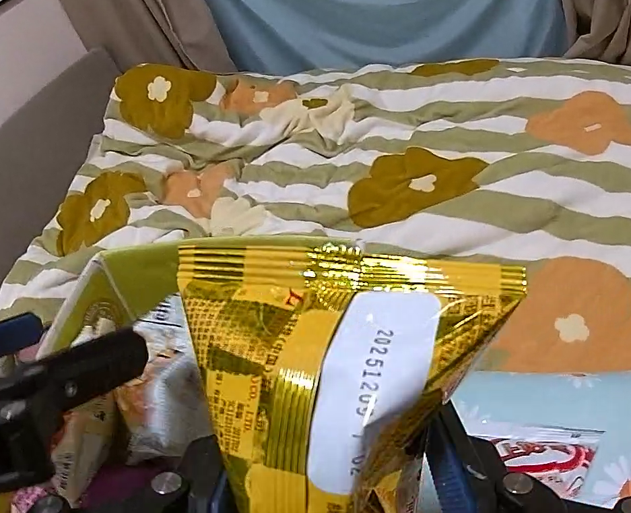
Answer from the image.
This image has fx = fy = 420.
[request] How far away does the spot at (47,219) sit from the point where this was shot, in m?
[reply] 1.053 meters
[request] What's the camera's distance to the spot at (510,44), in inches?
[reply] 45.4 inches
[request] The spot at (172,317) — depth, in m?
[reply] 0.218 meters
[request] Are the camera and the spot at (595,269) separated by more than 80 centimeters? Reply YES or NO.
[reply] NO
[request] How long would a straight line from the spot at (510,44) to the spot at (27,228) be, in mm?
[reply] 1622 millimeters
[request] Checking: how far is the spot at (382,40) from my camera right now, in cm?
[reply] 128.8 centimeters
